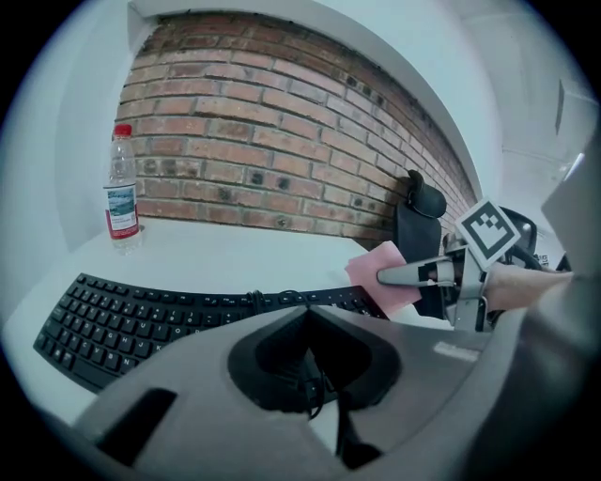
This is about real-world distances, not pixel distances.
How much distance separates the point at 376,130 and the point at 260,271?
60.3 cm

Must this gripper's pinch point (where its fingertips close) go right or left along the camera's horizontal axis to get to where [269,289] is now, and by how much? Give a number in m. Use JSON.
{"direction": "left", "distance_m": 0.064}

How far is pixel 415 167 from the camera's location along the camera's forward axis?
548mm

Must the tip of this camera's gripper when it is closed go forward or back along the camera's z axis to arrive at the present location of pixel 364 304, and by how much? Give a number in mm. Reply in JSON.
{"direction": "forward", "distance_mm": 74}

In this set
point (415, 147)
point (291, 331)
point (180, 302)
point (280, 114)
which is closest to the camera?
point (291, 331)

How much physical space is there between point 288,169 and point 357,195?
273 millimetres

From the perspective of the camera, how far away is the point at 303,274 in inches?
10.65

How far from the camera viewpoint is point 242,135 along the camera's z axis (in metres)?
0.32

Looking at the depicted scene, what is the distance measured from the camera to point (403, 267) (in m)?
0.17

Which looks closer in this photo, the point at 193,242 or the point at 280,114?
the point at 193,242

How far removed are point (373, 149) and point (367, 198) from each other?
189 millimetres

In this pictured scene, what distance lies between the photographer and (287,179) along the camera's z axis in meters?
0.41

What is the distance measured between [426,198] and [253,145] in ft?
2.18

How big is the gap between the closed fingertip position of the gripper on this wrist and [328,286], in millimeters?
152

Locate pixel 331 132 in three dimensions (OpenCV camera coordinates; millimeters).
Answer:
(82, -333, 384)

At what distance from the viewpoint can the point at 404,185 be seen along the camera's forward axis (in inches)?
22.20

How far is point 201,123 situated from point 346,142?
0.44 metres

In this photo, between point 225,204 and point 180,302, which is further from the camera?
point 225,204

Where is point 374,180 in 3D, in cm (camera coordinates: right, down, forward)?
(27.1, -22.6, 50.3)

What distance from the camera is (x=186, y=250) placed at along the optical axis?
236 millimetres

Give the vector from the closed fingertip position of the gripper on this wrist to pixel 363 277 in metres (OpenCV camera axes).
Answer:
(0.091, 0.013, 0.115)

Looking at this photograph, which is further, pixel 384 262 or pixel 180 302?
pixel 384 262

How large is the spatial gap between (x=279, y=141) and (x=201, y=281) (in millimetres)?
390

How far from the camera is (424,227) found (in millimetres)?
511

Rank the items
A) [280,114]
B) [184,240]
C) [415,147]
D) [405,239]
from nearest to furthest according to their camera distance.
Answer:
1. [184,240]
2. [280,114]
3. [405,239]
4. [415,147]

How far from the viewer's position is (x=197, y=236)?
11.62 inches

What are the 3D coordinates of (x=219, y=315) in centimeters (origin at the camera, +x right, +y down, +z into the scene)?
(-8.6, 7.8, 12.0)
